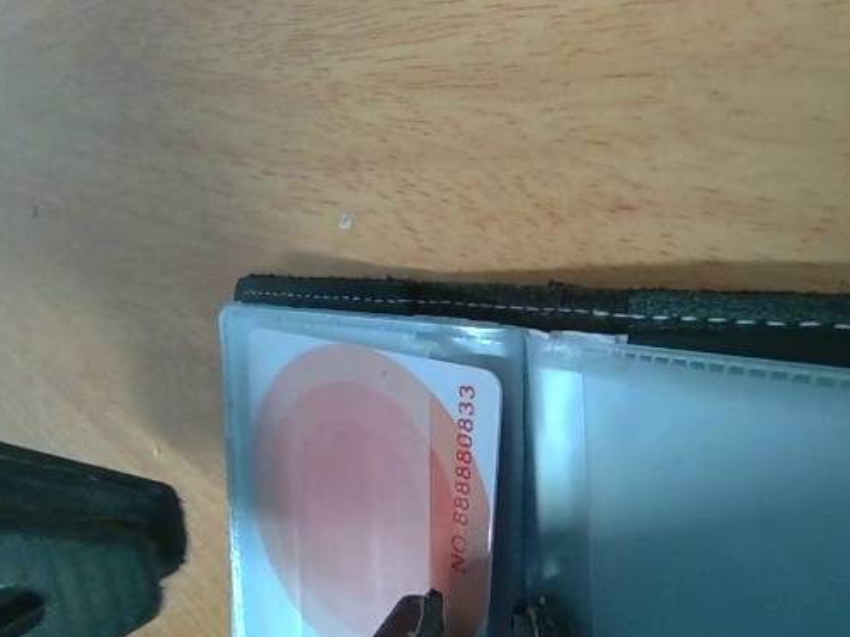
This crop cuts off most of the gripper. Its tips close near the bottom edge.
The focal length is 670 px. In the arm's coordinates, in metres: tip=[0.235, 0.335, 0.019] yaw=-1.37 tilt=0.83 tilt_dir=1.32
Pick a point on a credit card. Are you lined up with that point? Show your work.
Credit card: pixel (370, 453)
Spot straight below the gripper: (478, 631)
Offset right in the picture: about -0.019 m
Offset up in the picture: about 0.024 m
Picture right, in the arm's axes = (cos(yaw), sin(yaw)) = (cos(-1.37), sin(-1.37)) = (0.199, -0.980)
Picture up, in the arm's axes = (-sin(yaw), cos(yaw)) = (0.980, 0.199)
Move = offset right * picture right + offset up * picture up = -0.019 * (0.199, -0.980) + 0.024 * (0.980, 0.199) = (0.020, 0.023) m
Target = tip + move = (0.235, 0.335) + (0.020, 0.023) = (0.255, 0.358) m
Length of the move = sqrt(0.020^2 + 0.023^2) = 0.030 m
Lined up (within 0.02 m)? 0.030 >= 0.02, so no
